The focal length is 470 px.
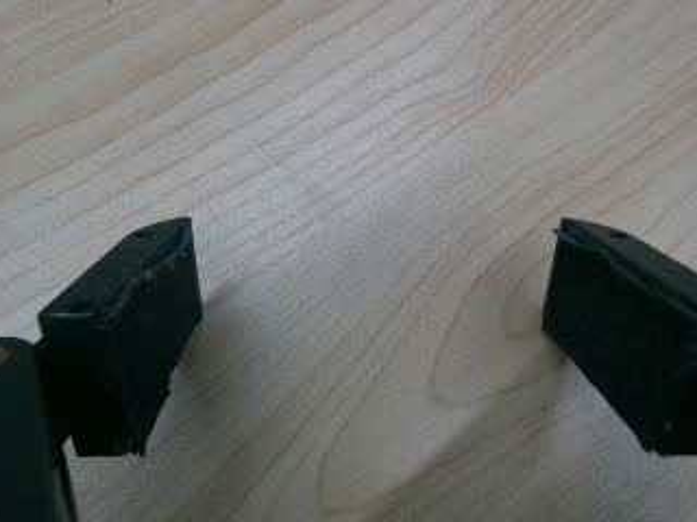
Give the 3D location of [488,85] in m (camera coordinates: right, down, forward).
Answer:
(0.038, -0.048, 0.129)

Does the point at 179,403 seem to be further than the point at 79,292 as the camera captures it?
Yes

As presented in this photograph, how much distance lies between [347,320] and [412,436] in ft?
0.086

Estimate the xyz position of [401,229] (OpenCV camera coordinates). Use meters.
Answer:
(0.012, -0.007, 0.110)

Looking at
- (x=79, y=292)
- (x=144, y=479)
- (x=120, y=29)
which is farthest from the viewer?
(x=120, y=29)

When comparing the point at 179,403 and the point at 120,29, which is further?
the point at 120,29

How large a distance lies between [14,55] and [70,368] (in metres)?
0.118

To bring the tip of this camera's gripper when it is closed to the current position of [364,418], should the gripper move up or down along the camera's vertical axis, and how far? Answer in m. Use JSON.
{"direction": "down", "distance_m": 0.035}

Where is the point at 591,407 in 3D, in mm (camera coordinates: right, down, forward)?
(48, 29, 94)

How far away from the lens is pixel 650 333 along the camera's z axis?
68mm

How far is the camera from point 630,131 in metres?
0.124

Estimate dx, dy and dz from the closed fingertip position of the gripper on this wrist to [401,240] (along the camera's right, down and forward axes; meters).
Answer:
(0.009, 0.000, 0.001)

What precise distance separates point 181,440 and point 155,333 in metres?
0.029

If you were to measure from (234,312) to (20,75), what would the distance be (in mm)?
95

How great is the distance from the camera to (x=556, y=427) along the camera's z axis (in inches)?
3.62

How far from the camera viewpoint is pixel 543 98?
0.128m

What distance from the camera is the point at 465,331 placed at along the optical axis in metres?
0.100

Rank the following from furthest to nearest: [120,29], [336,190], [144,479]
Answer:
1. [120,29]
2. [336,190]
3. [144,479]

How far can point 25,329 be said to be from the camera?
0.322 ft

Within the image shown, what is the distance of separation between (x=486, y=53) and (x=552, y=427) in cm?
10.1

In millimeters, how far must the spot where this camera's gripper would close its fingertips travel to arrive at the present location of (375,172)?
20

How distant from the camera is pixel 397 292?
10.3cm

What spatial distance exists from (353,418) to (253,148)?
0.070m

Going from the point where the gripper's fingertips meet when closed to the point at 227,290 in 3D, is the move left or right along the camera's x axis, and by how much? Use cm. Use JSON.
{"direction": "left", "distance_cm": 2.9}

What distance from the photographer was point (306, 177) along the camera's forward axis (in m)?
0.116

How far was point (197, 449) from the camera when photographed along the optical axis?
0.292 ft
